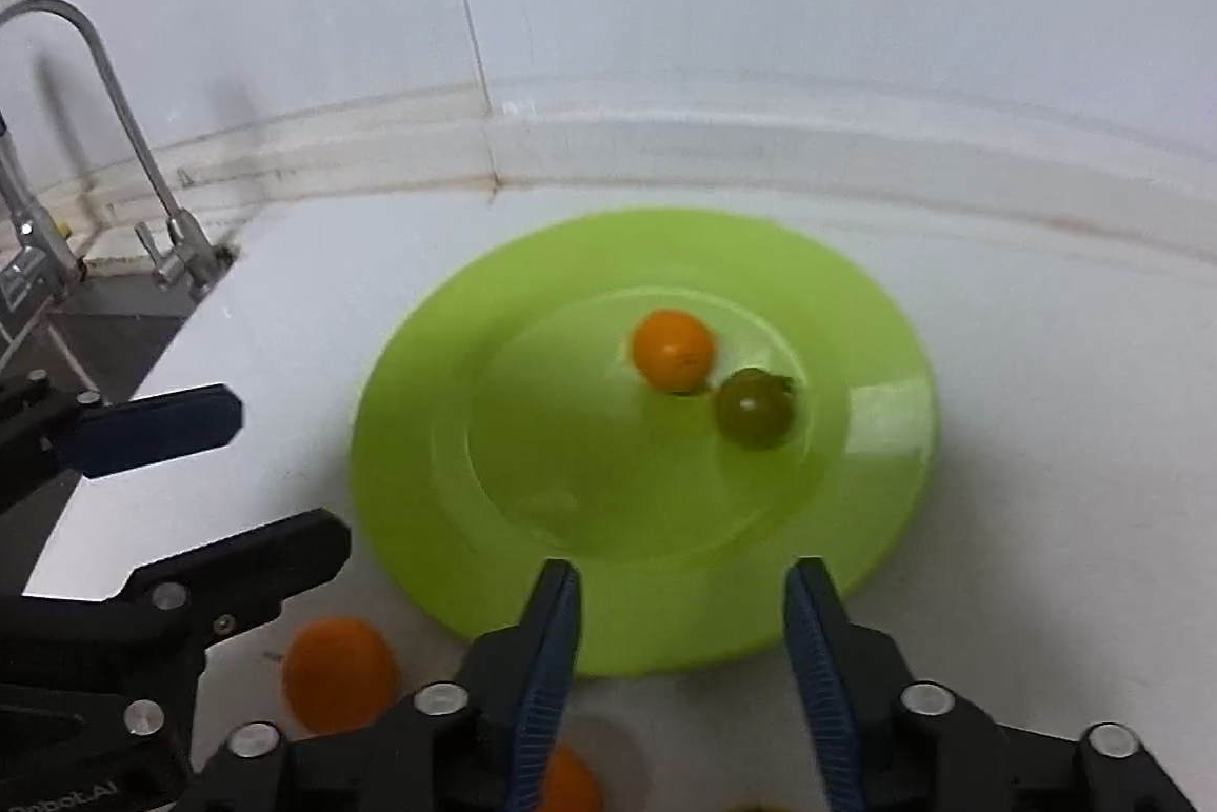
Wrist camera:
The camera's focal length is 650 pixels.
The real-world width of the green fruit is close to 1.1 inches.
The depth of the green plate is 8.6 inches.
